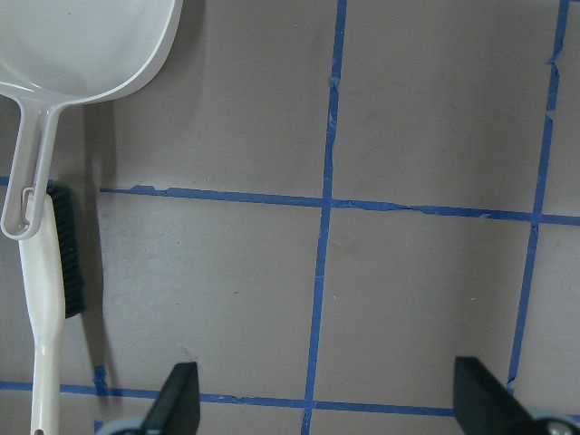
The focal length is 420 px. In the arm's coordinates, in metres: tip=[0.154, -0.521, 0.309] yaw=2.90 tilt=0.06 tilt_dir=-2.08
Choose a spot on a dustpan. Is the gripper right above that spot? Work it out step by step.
Dustpan: pixel (71, 52)
Where the gripper would land: (299, 253)
Gap right in the picture: about -0.235 m
Gap up in the picture: about 0.220 m
Picture right, in the arm's axes = (cos(yaw), sin(yaw)) = (cos(2.90), sin(2.90)) = (-0.971, 0.239)
Picture up, in the arm's axes = (-sin(yaw), cos(yaw)) = (-0.239, -0.971)
Move = gap right * picture right + gap up * picture up = -0.235 * (-0.971, 0.239) + 0.220 * (-0.239, -0.971) = (0.176, -0.270) m
Target = tip + move = (0.154, -0.521) + (0.176, -0.270) = (0.330, -0.791) m
Distance to move = sqrt(0.176^2 + (-0.270)^2) = 0.322 m
Lined up (within 0.02 m)? 0.322 >= 0.02, so no
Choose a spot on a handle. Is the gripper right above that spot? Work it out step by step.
Handle: pixel (39, 117)
Where the gripper would land: (299, 253)
Gap right in the picture: about -0.238 m
Gap up in the picture: about 0.142 m
Picture right, in the arm's axes = (cos(yaw), sin(yaw)) = (cos(2.90), sin(2.90)) = (-0.971, 0.239)
Picture up, in the arm's axes = (-sin(yaw), cos(yaw)) = (-0.239, -0.971)
Move = gap right * picture right + gap up * picture up = -0.238 * (-0.971, 0.239) + 0.142 * (-0.239, -0.971) = (0.197, -0.195) m
Target = tip + move = (0.154, -0.521) + (0.197, -0.195) = (0.351, -0.716) m
Distance to move = sqrt(0.197^2 + (-0.195)^2) = 0.277 m
Lined up (within 0.02 m)? 0.277 >= 0.02, so no
